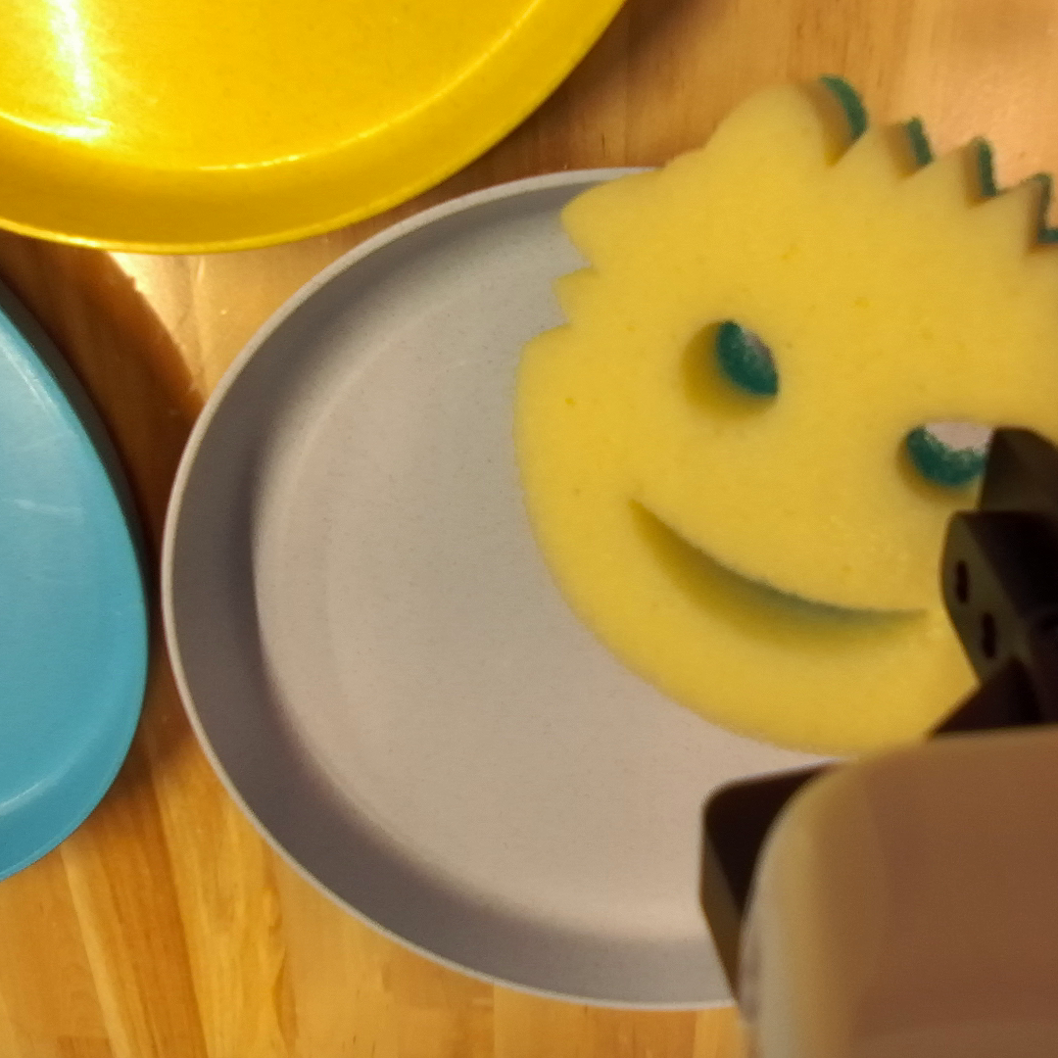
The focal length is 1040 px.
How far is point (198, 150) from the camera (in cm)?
23.8
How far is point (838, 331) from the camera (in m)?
0.147
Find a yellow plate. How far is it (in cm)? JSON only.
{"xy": [176, 126], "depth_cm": 23.6}
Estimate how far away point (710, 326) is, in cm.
15.6
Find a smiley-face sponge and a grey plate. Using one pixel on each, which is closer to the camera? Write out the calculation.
Smiley-face sponge: pixel (836, 303), depth ≈ 14.6 cm
Grey plate: pixel (457, 762), depth ≈ 31.3 cm
Compare the depths: 14.6 < 31.3
Closer to the camera: smiley-face sponge
